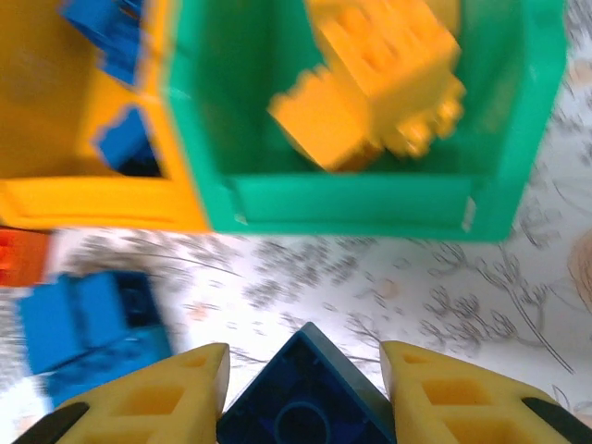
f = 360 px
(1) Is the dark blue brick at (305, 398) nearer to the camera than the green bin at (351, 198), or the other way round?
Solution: The dark blue brick, it seems.
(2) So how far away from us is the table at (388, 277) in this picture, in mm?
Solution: Estimated at 170 mm.
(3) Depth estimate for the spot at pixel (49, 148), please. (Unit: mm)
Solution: Somewhere near 202 mm.
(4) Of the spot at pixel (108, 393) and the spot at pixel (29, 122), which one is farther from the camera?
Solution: That's the spot at pixel (29, 122).
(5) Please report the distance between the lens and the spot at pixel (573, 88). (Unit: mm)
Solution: 166 mm or so.
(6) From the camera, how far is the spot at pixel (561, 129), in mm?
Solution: Estimated at 164 mm.
